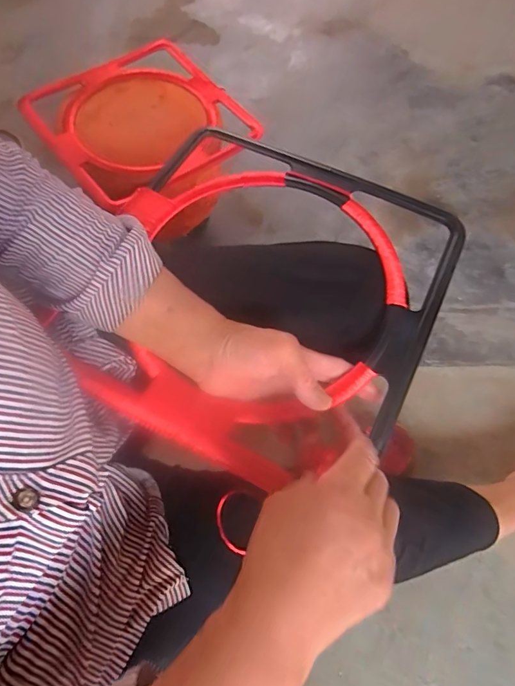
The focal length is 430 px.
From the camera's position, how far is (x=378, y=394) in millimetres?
396

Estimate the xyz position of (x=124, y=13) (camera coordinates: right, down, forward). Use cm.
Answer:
(-48.8, -121.4, 154.0)

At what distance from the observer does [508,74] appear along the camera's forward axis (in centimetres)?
129.4

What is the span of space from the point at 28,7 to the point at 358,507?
2168mm

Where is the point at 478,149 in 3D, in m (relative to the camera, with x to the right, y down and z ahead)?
(0.621, -0.543, 1.155)

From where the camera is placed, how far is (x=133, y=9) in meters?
1.548

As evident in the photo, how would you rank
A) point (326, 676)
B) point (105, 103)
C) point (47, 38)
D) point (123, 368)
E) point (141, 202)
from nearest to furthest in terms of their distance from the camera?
point (123, 368) < point (141, 202) < point (326, 676) < point (105, 103) < point (47, 38)

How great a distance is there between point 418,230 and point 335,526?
0.954 metres

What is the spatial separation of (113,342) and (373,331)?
0.767 feet

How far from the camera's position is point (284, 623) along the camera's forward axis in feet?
0.798

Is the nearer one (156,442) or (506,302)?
(156,442)

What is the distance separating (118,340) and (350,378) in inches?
8.21

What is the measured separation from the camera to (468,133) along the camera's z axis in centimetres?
117.9

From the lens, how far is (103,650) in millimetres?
328

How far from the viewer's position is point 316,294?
1.273ft

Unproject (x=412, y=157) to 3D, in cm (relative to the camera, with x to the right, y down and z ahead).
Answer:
(45.6, -54.5, 122.0)

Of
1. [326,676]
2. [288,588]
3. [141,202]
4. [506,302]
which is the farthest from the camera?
[506,302]

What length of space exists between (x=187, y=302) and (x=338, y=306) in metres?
0.136

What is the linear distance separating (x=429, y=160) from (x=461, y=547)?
3.391 feet

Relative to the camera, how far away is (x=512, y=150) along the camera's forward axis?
118.1cm

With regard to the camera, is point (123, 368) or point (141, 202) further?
point (141, 202)

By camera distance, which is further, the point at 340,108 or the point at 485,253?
the point at 340,108

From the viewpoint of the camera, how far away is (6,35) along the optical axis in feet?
5.350
